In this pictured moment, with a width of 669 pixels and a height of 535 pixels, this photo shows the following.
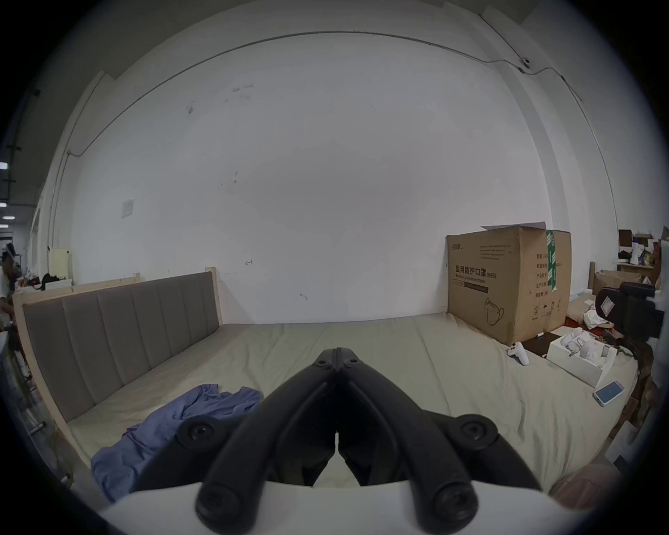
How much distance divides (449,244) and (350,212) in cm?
66.1

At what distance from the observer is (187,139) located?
109.8 centimetres

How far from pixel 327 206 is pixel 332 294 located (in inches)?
20.60

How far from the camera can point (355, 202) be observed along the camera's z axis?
1138 mm

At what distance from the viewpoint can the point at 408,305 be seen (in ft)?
3.846

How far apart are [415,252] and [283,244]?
0.798 metres

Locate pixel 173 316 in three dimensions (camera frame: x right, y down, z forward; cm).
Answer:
(-75.6, 22.9, 71.4)

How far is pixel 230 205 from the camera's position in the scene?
1.136 m

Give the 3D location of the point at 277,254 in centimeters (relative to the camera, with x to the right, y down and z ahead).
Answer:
(-34.3, -7.9, 115.5)

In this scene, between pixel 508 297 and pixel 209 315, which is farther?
pixel 209 315

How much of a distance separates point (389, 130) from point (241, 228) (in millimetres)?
1173

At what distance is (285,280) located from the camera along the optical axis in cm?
116.4

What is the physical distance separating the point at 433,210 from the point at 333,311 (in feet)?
2.947

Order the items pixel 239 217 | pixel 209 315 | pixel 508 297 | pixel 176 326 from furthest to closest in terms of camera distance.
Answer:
1. pixel 239 217
2. pixel 209 315
3. pixel 176 326
4. pixel 508 297

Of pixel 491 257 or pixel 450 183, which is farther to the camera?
pixel 450 183

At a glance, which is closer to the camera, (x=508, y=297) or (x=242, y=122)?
(x=508, y=297)

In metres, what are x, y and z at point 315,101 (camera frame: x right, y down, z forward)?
(-0.137, -1.184, 1.088)

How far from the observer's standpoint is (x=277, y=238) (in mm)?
1150

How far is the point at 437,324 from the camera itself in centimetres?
95.7

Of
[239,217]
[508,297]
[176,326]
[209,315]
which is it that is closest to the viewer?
[508,297]

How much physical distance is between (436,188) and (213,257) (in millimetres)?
1529

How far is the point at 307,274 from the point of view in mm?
1163

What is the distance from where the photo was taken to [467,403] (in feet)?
1.180
